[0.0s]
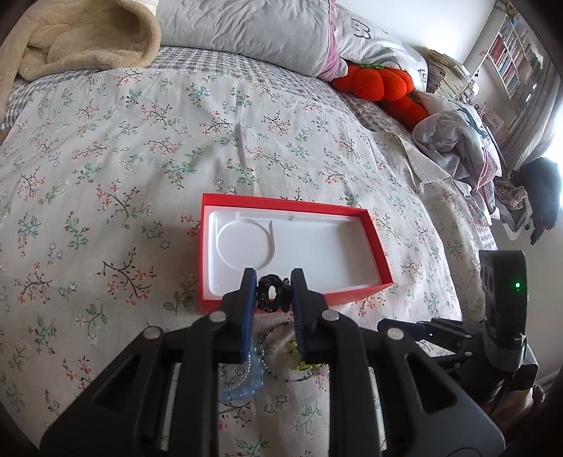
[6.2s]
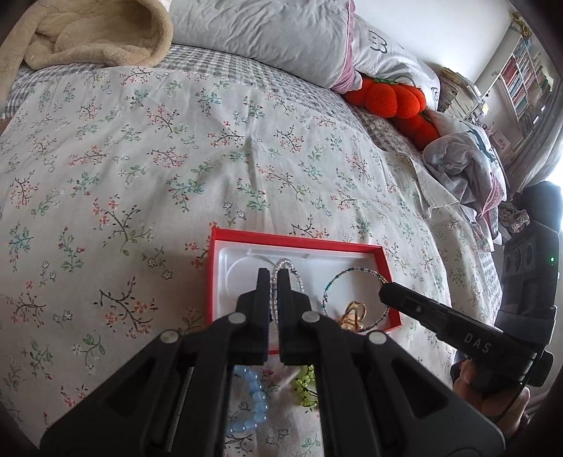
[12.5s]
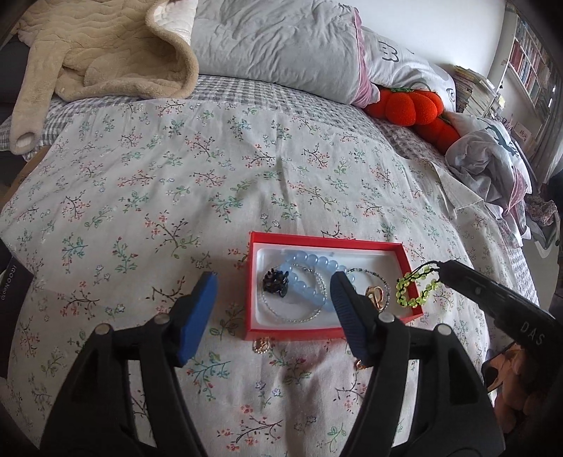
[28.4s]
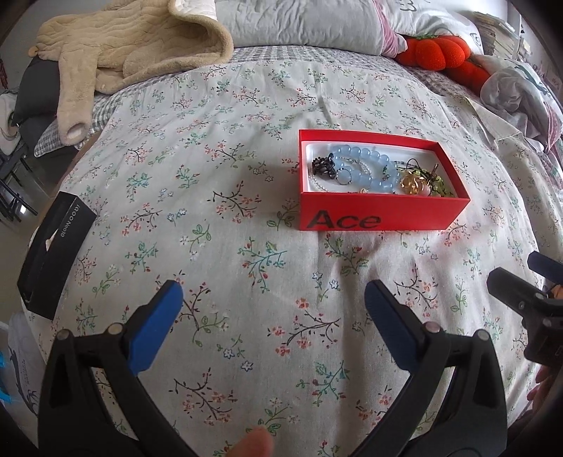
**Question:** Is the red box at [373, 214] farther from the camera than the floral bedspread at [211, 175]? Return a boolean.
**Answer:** False

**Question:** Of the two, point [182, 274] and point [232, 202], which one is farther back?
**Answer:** point [232, 202]

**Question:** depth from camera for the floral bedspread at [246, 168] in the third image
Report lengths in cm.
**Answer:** 36.0

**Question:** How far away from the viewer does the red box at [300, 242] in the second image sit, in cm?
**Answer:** 18.6

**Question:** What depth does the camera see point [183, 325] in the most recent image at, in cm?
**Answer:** 16.5

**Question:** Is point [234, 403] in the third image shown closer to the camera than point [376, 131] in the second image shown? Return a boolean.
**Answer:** True

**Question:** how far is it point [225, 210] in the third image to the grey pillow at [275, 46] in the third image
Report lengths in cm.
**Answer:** 56.0

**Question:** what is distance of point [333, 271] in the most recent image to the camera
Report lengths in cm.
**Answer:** 19.2

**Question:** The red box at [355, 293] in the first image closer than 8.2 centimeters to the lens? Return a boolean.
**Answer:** False

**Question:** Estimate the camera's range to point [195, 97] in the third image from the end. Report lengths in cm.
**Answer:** 30.4

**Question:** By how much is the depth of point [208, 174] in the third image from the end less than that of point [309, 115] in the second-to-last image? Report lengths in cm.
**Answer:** 20.3

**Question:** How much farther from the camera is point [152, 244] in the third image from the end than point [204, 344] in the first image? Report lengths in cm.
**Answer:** 11.8

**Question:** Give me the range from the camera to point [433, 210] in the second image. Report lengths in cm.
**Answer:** 44.3

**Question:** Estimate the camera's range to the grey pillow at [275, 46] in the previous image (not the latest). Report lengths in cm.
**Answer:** 48.9

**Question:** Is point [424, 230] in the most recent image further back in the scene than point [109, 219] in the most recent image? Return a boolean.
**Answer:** False

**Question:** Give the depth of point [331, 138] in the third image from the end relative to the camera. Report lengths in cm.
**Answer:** 39.7

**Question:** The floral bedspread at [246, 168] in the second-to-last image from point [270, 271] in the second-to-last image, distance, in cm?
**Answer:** 21.9

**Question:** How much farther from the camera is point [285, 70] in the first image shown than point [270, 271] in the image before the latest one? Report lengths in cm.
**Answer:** 38.5

